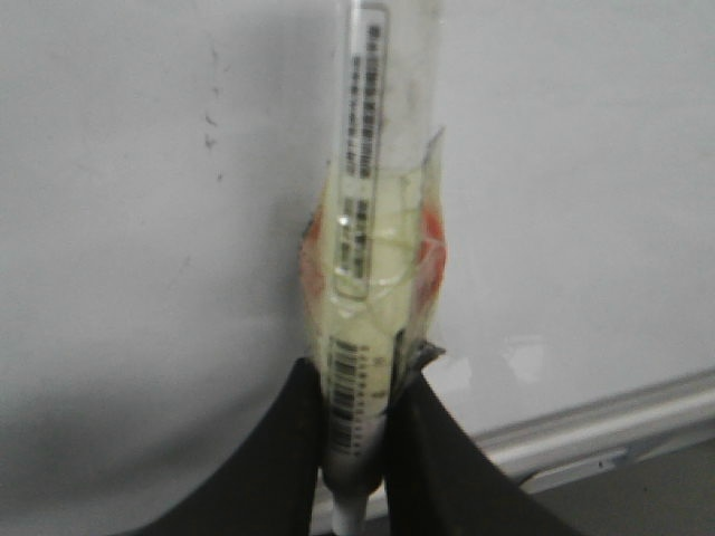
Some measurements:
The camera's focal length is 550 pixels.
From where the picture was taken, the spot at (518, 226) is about 0.145 meters away.
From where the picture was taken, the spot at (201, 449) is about 0.151 meters away.
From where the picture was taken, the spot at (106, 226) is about 0.124 meters away.
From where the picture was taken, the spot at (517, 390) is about 0.167 meters away.
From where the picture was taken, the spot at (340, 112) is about 0.079 meters away.
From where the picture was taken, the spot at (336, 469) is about 0.100 meters away.
